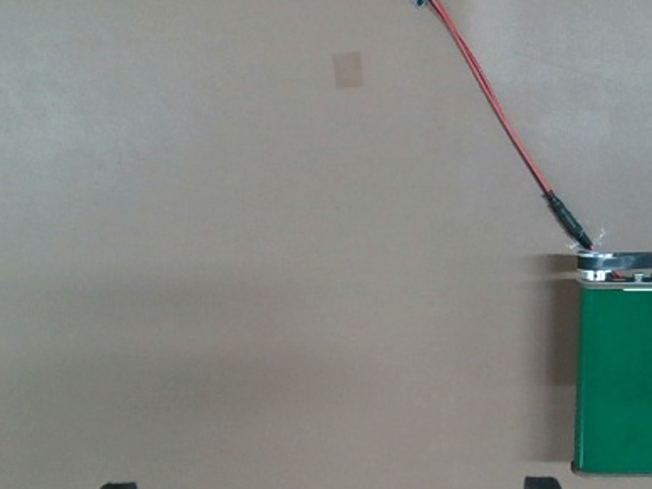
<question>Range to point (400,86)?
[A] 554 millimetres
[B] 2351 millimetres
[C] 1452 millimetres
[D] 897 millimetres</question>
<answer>[A] 554 millimetres</answer>
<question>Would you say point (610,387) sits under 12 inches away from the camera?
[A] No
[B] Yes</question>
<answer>[A] No</answer>
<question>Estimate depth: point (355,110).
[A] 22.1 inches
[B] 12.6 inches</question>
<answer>[A] 22.1 inches</answer>
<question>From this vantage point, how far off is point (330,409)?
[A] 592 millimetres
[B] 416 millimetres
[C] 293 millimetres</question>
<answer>[A] 592 millimetres</answer>
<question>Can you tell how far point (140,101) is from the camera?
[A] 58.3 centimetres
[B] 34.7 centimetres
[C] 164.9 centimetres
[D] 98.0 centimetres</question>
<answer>[A] 58.3 centimetres</answer>
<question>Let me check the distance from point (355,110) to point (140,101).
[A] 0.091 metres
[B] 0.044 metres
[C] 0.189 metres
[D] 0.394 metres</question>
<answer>[C] 0.189 metres</answer>
